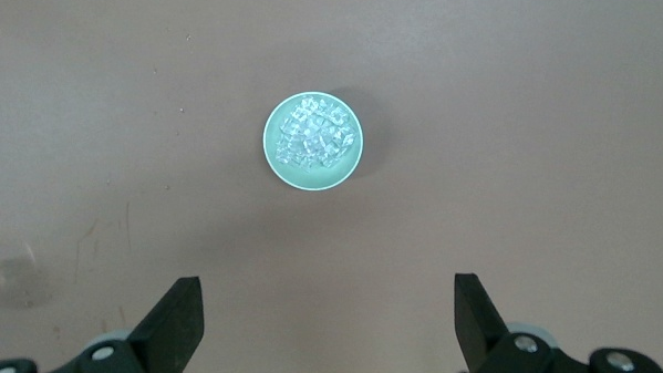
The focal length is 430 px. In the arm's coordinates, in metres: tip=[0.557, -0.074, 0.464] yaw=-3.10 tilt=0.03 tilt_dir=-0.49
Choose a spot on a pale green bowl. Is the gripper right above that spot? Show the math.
Pale green bowl: pixel (323, 177)
Going straight down, the gripper lands at: (355, 139)
Offset right in the image ≈ -0.044 m
Offset up in the image ≈ -0.055 m
Image right, in the arm's axes = (cos(yaw), sin(yaw)) = (cos(-3.10), sin(-3.10)) = (-0.999, -0.042)
Image up, in the arm's axes = (-sin(yaw), cos(yaw)) = (0.042, -0.999)
Move = offset right * image right + offset up * image up = -0.044 * (-0.999, -0.042) + (-0.055) * (0.042, -0.999) = (0.042, 0.057) m
New position = tip + move = (0.557, -0.074) + (0.042, 0.057) = (0.599, -0.017) m
Distance to move = sqrt(0.042^2 + 0.057^2) = 0.071 m
Lined up (within 0.02 m)? 0.071 >= 0.02, so no
